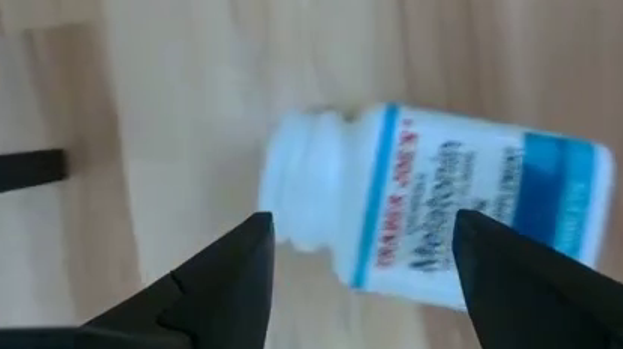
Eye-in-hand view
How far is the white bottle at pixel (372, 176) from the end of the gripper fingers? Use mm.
approximately 24 millimeters
